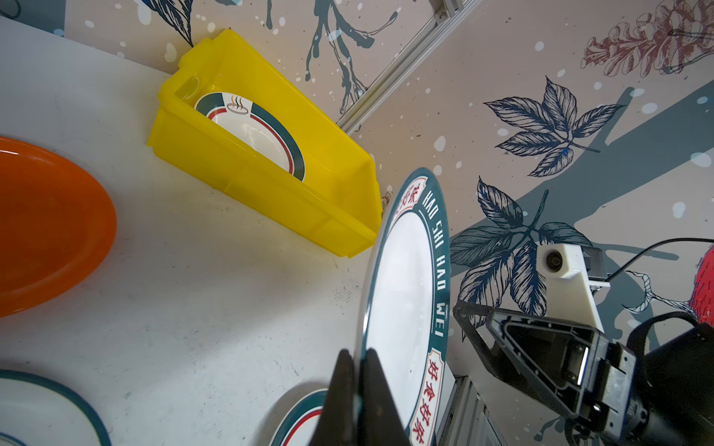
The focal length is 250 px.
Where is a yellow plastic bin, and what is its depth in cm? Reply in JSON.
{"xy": [251, 181], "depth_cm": 35.5}
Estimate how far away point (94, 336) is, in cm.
21.2
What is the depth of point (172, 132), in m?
0.30
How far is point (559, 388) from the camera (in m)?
0.19
